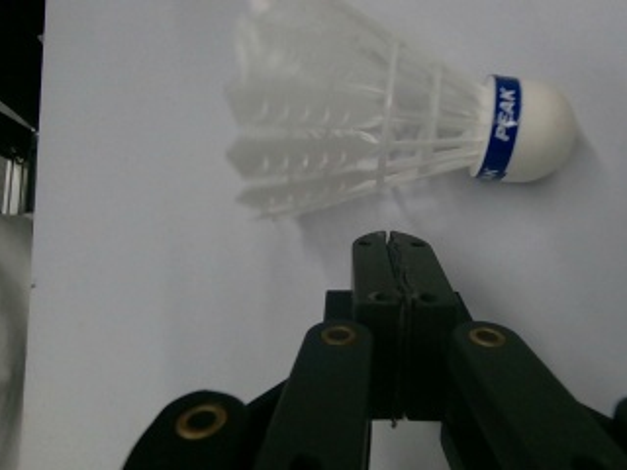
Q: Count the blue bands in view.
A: There is one blue band.
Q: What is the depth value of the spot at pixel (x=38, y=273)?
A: About 168 mm
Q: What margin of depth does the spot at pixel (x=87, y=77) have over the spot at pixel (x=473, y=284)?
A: About 91 mm
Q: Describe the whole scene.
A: A white badminton shuttlecock lies on its side on a plain pale surface. A black gripper with its jaws closed reaches in from the bottom of the view, and some dark, unclear objects show at the left edge.
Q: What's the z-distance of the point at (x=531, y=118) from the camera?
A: About 101 mm
